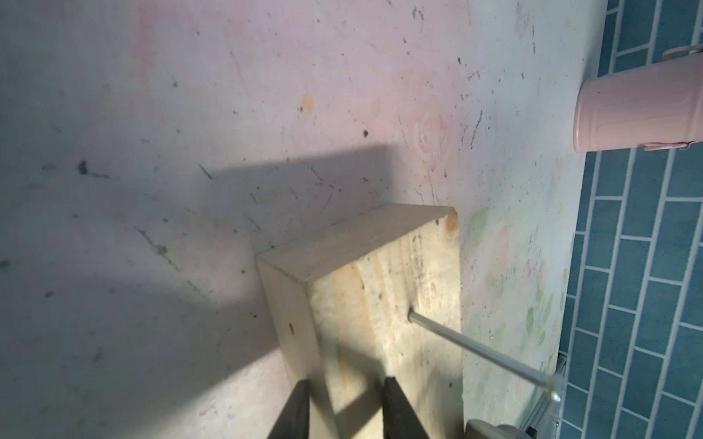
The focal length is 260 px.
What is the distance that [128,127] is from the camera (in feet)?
0.233

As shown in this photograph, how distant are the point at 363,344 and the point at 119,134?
0.090 m

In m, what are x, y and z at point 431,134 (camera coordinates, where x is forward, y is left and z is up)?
(0.160, -0.048, 0.047)

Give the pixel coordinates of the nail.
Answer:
(475, 349)

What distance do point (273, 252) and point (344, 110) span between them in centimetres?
6.6

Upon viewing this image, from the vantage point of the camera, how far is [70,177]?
0.064m

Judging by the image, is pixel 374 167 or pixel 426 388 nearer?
pixel 426 388

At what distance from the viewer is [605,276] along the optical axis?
497mm

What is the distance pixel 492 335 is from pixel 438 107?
226 millimetres

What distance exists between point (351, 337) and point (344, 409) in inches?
0.88

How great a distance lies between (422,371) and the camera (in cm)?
10.4

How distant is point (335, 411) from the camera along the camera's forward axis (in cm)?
7.6

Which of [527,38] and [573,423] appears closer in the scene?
[527,38]

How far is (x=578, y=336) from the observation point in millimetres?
540

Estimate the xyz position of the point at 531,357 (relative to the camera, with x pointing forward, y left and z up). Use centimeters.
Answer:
(38.2, -27.1, -19.5)

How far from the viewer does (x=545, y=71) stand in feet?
0.901

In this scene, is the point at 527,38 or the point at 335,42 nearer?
the point at 335,42

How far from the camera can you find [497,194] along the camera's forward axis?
23.3cm
